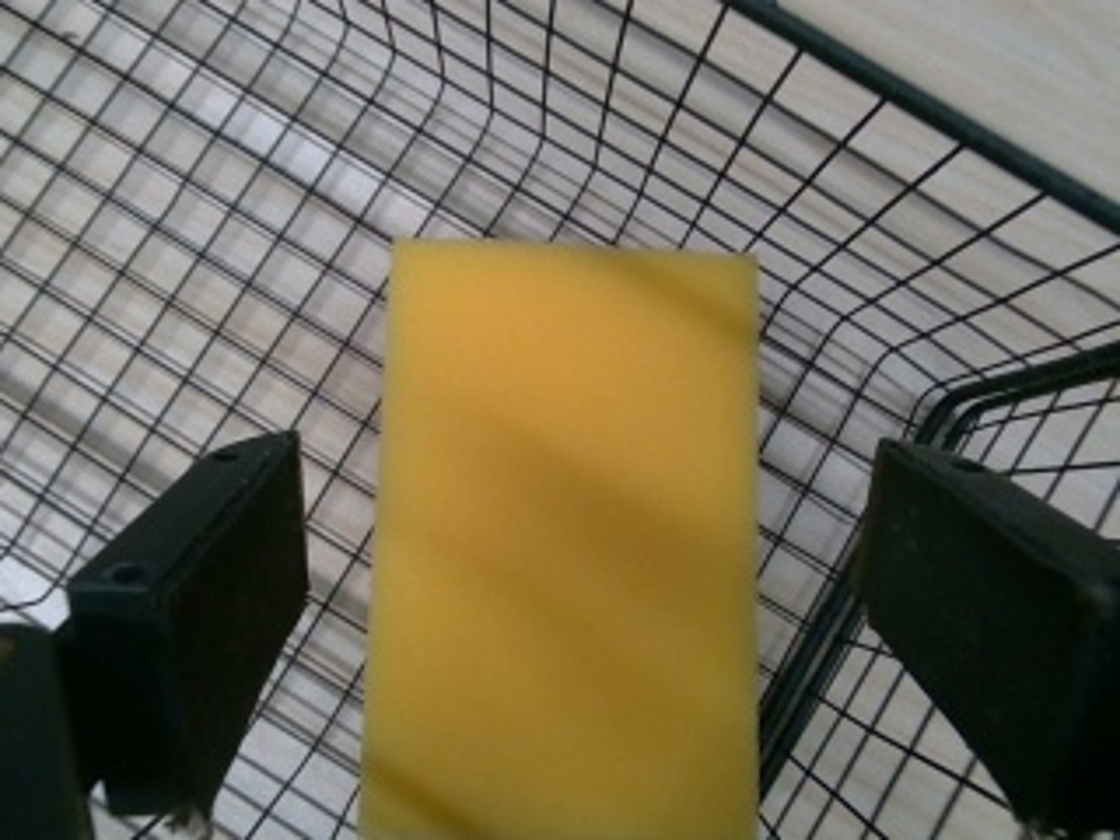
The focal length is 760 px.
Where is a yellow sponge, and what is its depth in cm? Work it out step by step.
Location: (561, 694)
Opposite edges: (376, 540), (750, 540)
Apparent size = 750 − 376 = 374 px
True size ≈ 6.6 cm
Distance = focal length × true size ÷ apparent size = 760 × 6.6 ÷ 374 = 13.4 cm
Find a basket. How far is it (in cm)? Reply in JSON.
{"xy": [96, 187], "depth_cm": 17.5}
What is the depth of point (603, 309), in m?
0.139
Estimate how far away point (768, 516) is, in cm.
16.9
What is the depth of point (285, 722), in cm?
16.3
